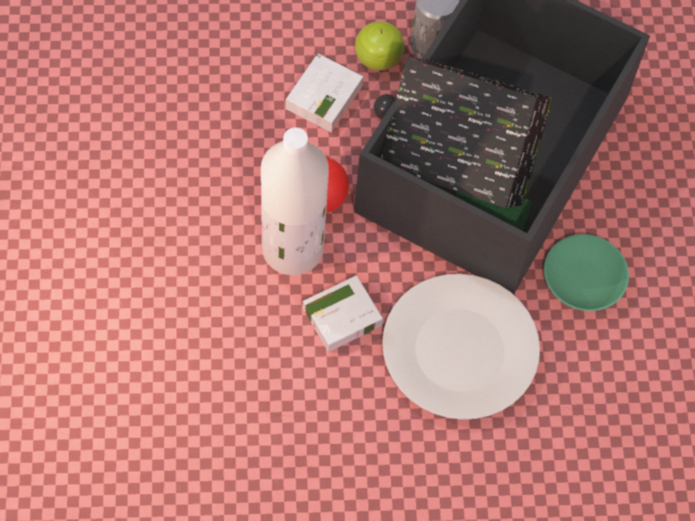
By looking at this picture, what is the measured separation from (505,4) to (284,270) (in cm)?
52.0

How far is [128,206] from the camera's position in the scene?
2389mm

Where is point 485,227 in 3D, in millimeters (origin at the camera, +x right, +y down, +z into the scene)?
(185, -44, 2232)

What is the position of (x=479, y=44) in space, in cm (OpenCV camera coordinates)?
(20.2, -32.9, 253.1)

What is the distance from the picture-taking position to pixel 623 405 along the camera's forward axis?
2285mm

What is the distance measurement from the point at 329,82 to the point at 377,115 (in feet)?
0.285

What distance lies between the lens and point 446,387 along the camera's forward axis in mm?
2282

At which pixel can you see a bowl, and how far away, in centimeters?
[586,273], 236.7 centimeters

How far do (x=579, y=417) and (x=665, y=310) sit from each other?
0.211 meters

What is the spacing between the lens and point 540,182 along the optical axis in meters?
2.430

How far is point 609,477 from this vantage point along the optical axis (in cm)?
223.9

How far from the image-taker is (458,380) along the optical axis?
2287 millimetres

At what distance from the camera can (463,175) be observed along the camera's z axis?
7.352 ft

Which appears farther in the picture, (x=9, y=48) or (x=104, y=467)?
(x=9, y=48)

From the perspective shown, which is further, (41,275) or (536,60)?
(536,60)

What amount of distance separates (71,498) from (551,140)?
872 millimetres

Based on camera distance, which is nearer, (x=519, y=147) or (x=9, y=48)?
(x=519, y=147)

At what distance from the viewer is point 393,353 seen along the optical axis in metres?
2.288
